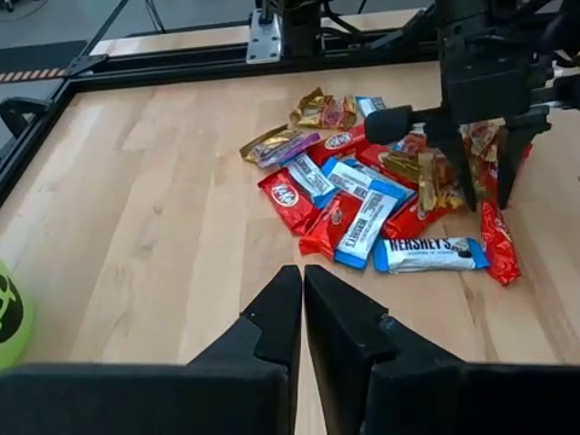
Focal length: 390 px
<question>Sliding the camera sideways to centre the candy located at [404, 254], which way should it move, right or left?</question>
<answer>right</answer>
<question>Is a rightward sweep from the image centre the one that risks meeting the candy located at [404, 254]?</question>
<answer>yes</answer>
